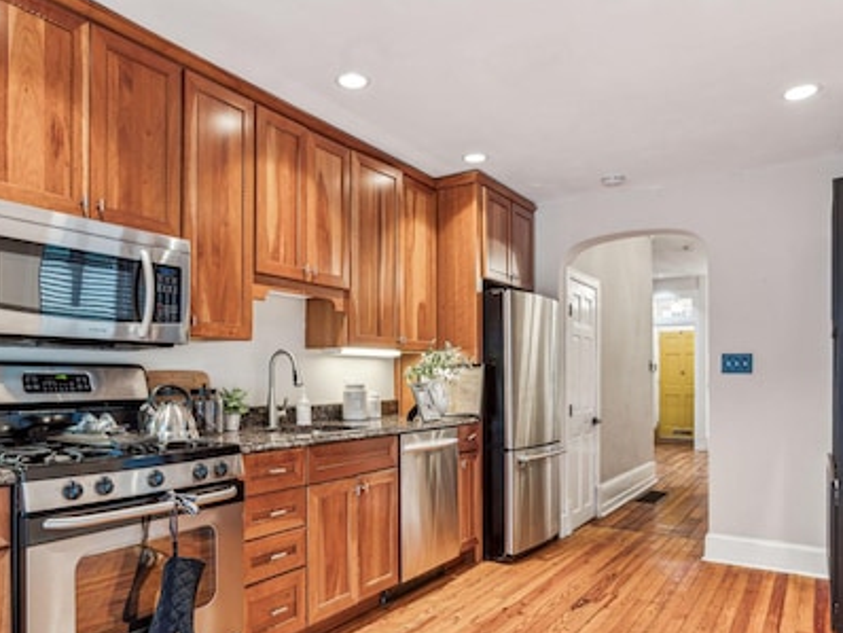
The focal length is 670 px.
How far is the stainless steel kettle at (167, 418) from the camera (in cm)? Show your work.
Opposite edges: (169, 383), (169, 443)
Real span ≈ 23.8 cm
Span in the image = 443 - 383 = 60 px
Depth = focal length × real span / span in the image = 670 × 23.8 / 60 = 265.8 cm
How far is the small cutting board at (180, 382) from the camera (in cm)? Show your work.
Opposite edges: (146, 382), (211, 382)
Real span ≈ 29.2 cm
Span in the image = 211 - 146 = 65 px
Depth = focal length × real span / span in the image = 670 × 29.2 / 65 = 301.0 cm
